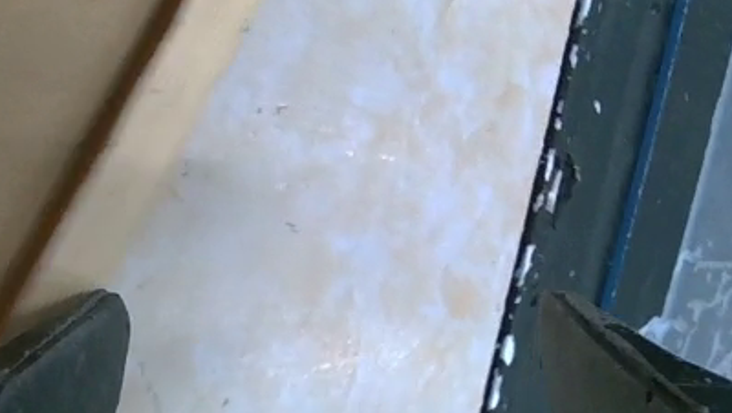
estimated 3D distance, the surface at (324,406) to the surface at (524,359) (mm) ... 100
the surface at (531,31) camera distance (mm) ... 258
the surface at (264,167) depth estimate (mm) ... 194
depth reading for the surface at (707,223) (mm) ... 379
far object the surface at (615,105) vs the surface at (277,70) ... surface at (615,105)
